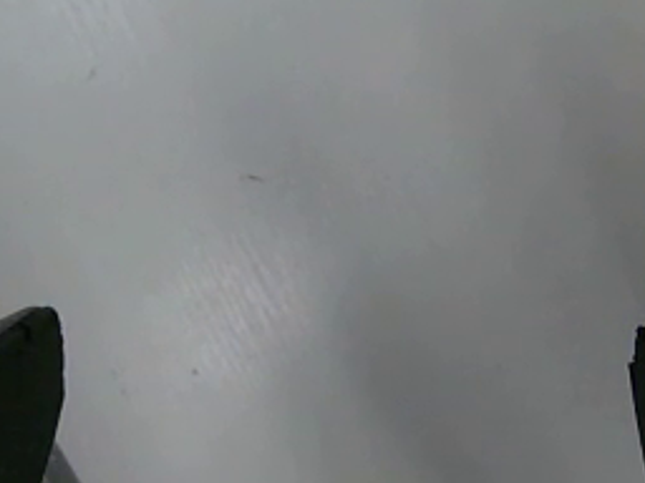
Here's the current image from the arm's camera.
Give me the range from the camera to pixel (547, 61). Measure in cm. Reply in plain English. It's about 28.1 cm away.
Could you check which is nearer to the camera, pixel (23, 391) or pixel (225, 109)? Reply in plain English. Pretty sure it's pixel (23, 391).
Estimate the extra distance from the camera to pixel (318, 381) compared with pixel (510, 74). Measure in cm. Reply in plain English. About 4.8 cm.
depth of pixel (381, 325)
Measure in cm. Reply in plain English. Depth: 32.0 cm.
